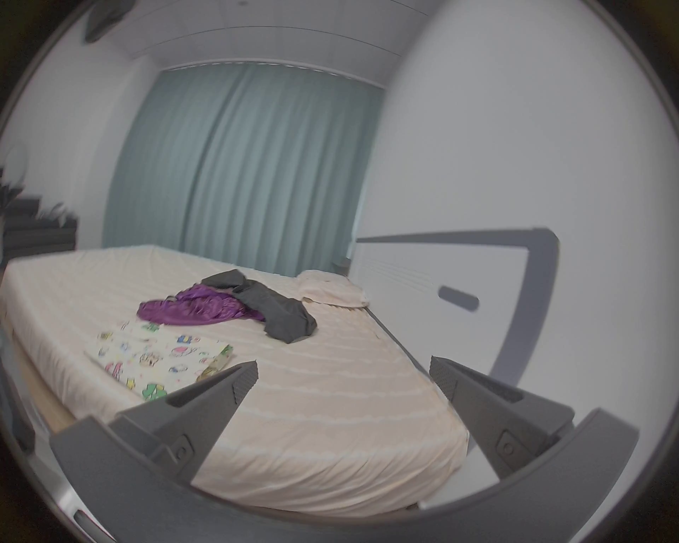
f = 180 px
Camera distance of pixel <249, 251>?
173.7 centimeters.
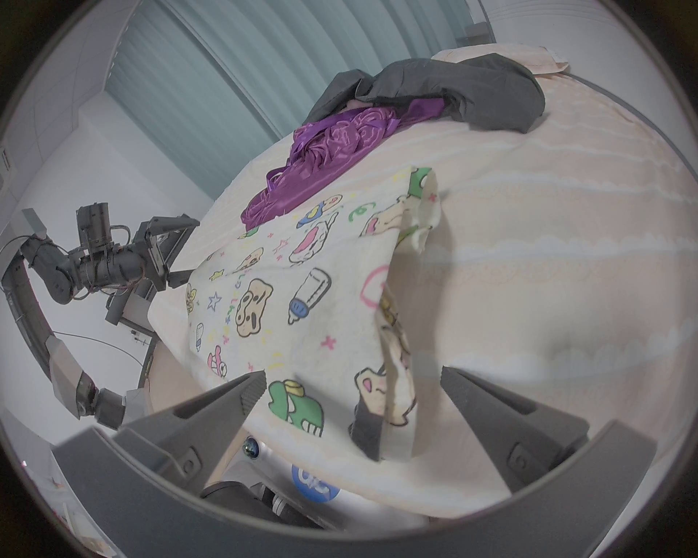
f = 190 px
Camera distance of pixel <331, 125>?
31.3 centimeters.
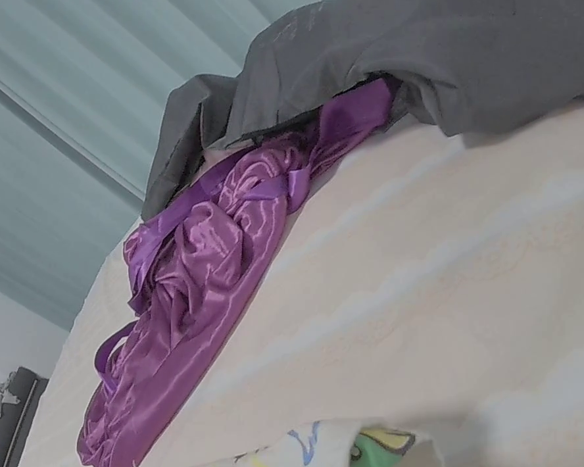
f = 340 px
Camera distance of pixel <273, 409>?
16.2 centimeters.
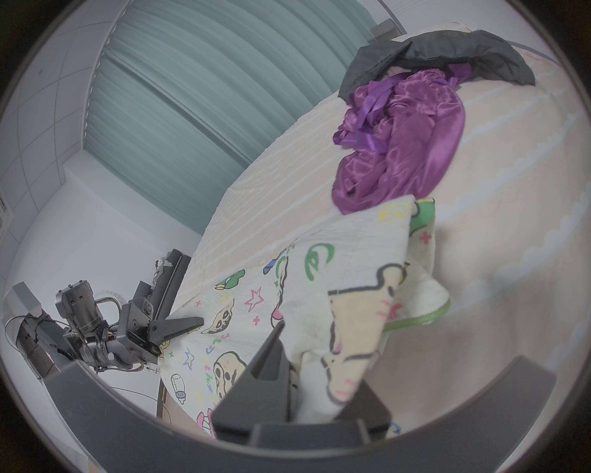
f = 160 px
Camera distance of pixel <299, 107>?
112.0 centimeters.
